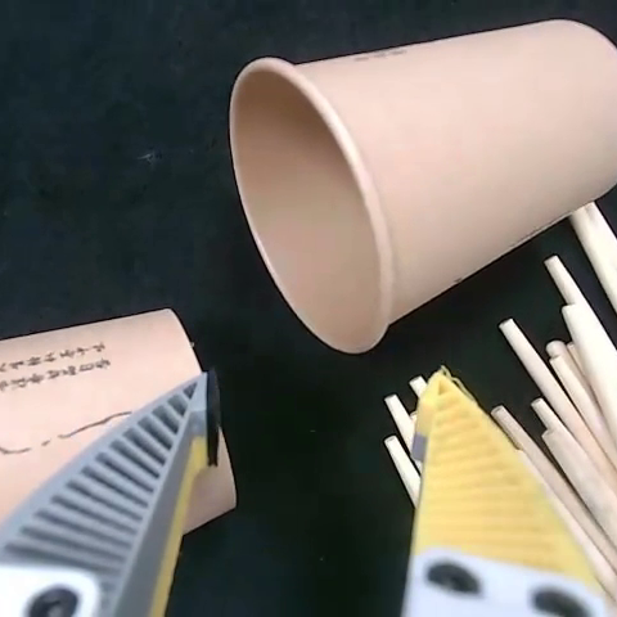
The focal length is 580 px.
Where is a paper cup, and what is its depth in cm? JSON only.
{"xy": [393, 167], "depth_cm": 11.1}
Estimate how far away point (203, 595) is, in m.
0.170
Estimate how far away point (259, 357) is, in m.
0.181
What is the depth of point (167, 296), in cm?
18.0
